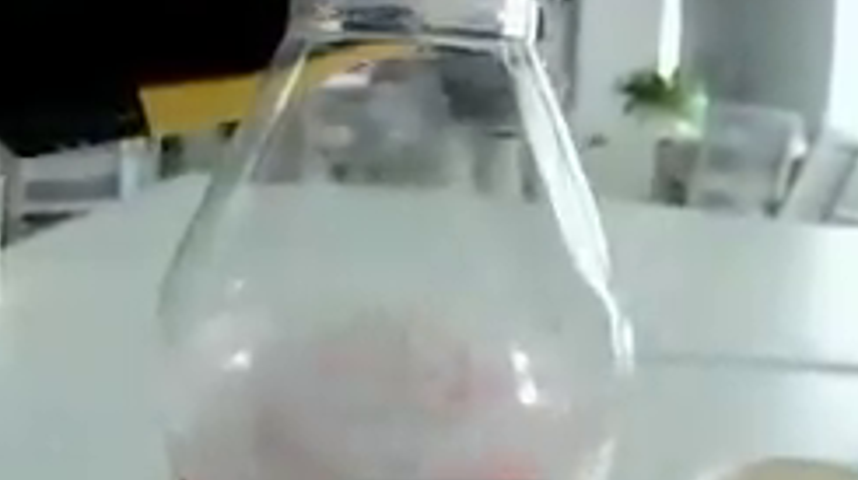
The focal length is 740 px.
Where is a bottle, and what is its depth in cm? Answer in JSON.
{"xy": [393, 324], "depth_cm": 6.7}
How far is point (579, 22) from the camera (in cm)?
489.2
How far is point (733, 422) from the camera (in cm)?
32.3
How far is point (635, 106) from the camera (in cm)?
330.4
